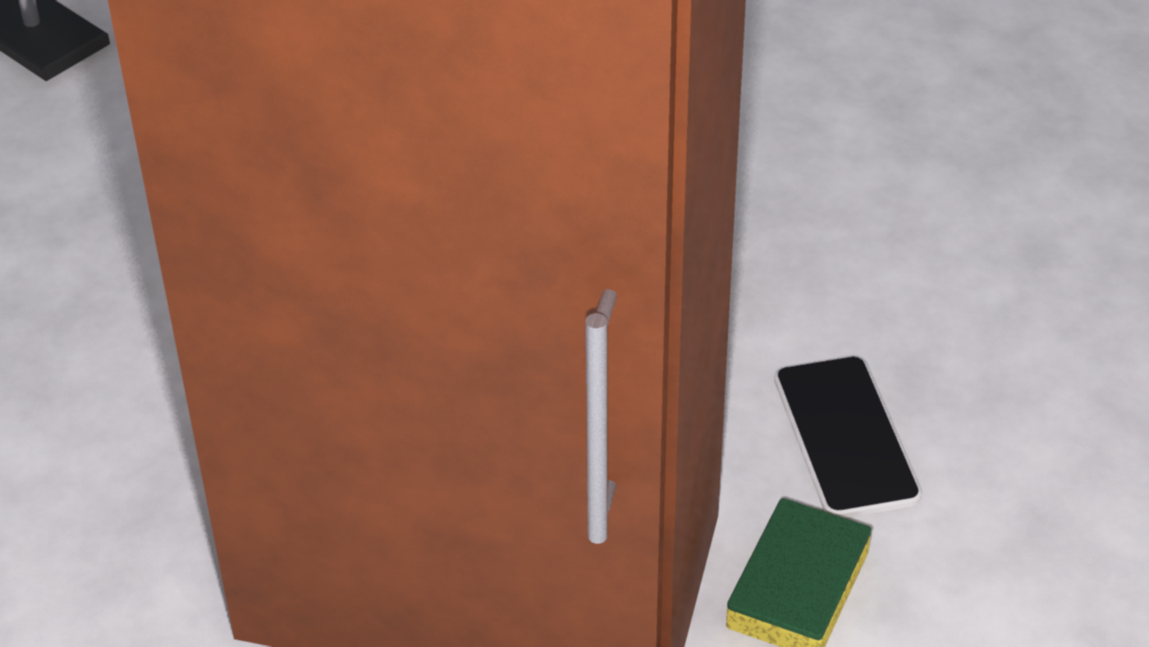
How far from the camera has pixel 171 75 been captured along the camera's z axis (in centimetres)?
110.3

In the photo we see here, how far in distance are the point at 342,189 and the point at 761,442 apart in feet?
1.722

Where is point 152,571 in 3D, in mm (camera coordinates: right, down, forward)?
(-286, 168, 1485)

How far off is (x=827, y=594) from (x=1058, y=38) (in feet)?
2.220

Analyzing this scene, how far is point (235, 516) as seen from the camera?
134.6cm

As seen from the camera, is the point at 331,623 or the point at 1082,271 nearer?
the point at 331,623

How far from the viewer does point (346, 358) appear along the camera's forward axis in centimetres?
122.0

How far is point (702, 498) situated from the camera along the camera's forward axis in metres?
1.395

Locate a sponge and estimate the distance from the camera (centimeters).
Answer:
(798, 576), 144.1 centimeters

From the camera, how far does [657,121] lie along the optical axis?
1.047 m

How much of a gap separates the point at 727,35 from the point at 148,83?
11.89 inches

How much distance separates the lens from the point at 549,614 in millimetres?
1338

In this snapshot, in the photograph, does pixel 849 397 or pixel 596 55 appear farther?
pixel 849 397

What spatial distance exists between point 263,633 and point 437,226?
16.16 inches

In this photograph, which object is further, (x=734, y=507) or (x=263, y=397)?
(x=734, y=507)

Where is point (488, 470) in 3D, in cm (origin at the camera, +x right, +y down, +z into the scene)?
(-4.9, 8.4, 125.7)

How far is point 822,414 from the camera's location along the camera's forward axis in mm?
1570

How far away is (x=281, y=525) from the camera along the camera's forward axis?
4.401 ft
